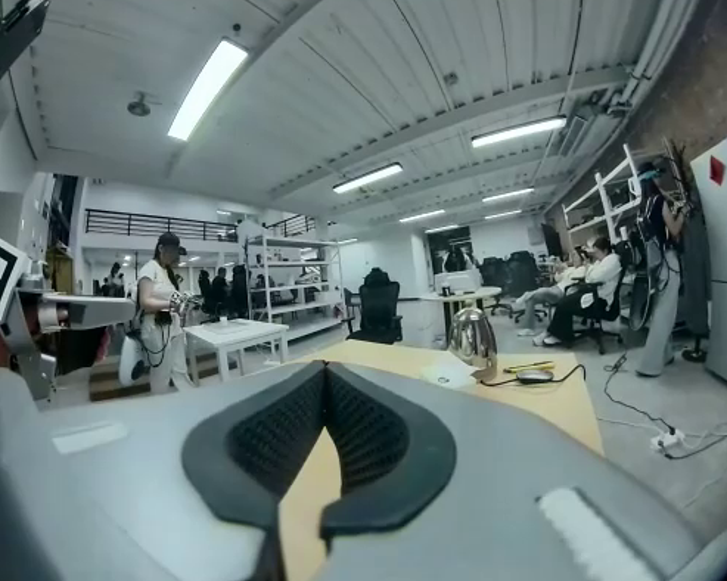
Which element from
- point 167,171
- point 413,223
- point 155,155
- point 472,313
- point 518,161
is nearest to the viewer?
point 472,313

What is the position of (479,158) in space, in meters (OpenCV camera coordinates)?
(2.163, -2.249, 3.386)

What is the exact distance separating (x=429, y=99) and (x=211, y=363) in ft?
13.513

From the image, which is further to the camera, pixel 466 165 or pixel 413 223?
pixel 413 223

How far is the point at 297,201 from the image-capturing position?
433.4cm

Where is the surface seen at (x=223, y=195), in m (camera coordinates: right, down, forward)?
(-2.287, -1.524, 2.967)

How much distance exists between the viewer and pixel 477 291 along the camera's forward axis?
8.640ft

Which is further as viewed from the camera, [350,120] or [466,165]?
[466,165]

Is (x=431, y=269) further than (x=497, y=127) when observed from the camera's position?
Yes

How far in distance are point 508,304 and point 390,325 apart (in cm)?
323.2

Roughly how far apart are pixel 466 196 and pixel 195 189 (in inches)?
221.90

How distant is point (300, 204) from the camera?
4431 millimetres

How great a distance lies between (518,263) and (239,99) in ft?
15.963

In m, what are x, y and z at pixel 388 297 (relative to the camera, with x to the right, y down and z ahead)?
(0.291, 0.079, 2.609)

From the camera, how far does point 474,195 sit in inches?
189.68

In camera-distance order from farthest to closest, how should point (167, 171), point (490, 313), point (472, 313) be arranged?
point (490, 313) → point (167, 171) → point (472, 313)

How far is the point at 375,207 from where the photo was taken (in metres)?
4.925

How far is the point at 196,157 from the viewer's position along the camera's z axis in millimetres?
2095

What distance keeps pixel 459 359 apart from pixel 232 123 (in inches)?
110.04

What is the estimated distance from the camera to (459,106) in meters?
2.000

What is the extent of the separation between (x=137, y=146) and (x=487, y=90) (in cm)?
415.6

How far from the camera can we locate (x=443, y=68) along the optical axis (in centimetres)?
143.5

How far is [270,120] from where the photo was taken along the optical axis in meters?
1.829
